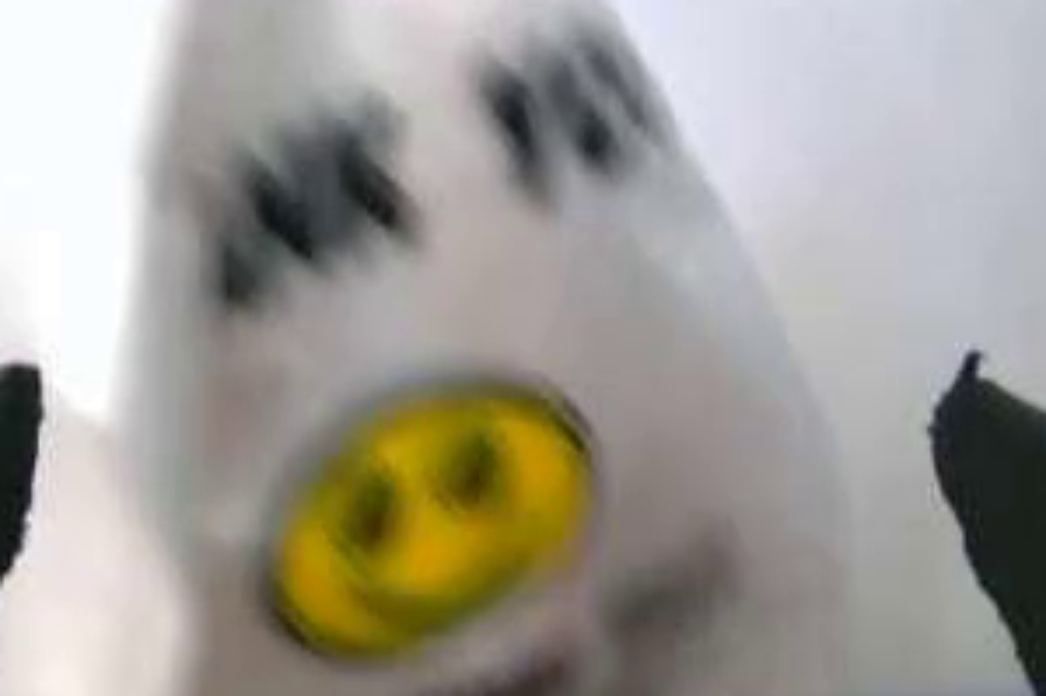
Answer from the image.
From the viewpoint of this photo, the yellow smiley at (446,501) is 36.9 centimetres away.
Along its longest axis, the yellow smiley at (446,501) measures 10.6 centimetres.
